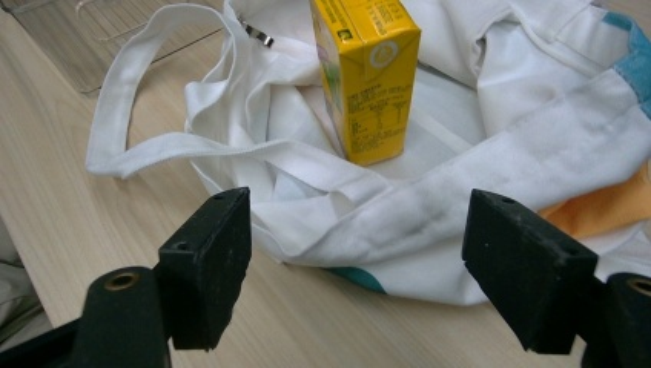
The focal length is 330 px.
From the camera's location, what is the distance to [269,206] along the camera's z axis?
0.646ft

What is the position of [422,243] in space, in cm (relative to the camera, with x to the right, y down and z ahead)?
(5.0, 3.1, 17.2)

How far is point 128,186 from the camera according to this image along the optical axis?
23.8 cm

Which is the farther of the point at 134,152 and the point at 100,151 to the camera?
the point at 100,151

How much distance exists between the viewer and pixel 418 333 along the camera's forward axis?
185mm

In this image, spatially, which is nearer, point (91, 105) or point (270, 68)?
point (270, 68)

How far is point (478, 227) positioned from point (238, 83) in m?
0.194

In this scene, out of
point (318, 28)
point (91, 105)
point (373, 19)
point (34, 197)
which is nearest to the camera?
point (373, 19)

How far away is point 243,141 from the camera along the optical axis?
0.723ft

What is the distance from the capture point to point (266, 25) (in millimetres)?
291

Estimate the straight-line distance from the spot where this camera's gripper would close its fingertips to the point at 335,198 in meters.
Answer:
0.069

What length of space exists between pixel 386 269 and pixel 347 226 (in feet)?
0.112

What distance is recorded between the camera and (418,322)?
0.188 meters

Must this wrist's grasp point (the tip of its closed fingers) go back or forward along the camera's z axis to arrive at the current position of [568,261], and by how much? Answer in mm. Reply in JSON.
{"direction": "back", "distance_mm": 49}

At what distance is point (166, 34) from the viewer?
0.284 m

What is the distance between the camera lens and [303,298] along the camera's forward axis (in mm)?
197

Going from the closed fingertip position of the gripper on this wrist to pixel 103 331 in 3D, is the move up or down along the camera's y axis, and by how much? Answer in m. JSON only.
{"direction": "down", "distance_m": 0.016}

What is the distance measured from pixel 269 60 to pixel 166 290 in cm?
24.6

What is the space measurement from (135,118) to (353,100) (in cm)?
19.4

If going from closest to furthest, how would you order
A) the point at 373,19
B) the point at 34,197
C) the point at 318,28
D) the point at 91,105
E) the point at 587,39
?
the point at 373,19 < the point at 318,28 < the point at 587,39 < the point at 34,197 < the point at 91,105

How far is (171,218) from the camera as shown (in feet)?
0.739

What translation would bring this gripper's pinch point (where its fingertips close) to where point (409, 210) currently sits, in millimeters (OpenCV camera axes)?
(34, 7, 57)

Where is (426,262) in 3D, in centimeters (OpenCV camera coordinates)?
(5.4, 4.2, 17.7)

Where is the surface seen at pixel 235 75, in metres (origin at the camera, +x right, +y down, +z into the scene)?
(-0.061, -0.074, 0.227)

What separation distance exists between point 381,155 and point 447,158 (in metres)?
0.048

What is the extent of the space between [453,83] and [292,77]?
13.8 centimetres
